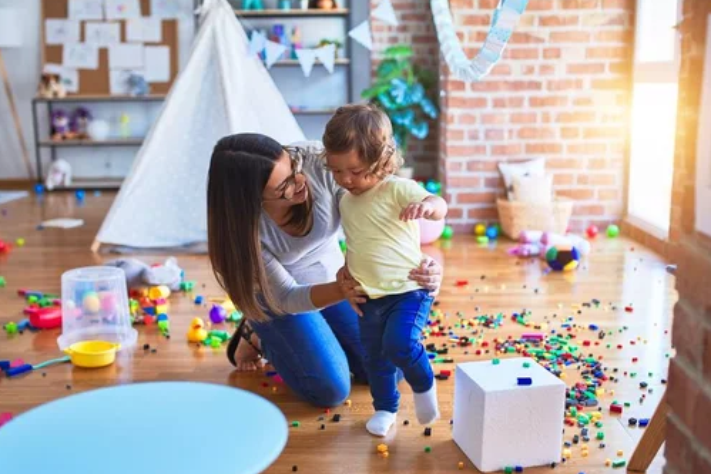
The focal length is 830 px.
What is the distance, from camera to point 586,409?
210cm

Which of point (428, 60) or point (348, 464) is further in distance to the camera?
point (428, 60)

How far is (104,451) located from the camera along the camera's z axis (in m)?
1.04

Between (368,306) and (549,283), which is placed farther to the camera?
(549,283)

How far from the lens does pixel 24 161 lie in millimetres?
6620

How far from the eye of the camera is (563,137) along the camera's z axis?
4438 mm

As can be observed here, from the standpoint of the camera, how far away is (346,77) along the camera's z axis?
21.2ft

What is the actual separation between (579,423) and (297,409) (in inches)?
27.8

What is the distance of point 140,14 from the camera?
6.47m

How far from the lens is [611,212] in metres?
4.49

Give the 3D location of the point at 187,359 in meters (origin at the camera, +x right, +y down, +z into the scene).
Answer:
(-0.52, 0.38, 2.56)

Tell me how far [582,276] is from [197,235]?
187cm

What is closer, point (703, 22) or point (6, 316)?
point (703, 22)

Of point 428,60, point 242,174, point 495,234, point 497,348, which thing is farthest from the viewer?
point 428,60

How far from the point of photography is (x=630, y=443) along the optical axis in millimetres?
1898

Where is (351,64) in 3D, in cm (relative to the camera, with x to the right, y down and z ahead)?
(-3, -132, 641)

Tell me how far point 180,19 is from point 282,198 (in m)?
5.01

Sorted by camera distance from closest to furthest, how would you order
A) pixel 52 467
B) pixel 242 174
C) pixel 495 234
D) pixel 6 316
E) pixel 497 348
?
1. pixel 52 467
2. pixel 242 174
3. pixel 497 348
4. pixel 6 316
5. pixel 495 234

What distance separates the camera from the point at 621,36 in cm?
434

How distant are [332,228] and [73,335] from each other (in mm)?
1073

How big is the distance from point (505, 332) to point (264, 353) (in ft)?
2.85

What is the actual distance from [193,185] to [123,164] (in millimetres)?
2780

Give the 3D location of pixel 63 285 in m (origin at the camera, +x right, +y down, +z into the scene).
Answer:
(-0.93, 0.15, 2.64)
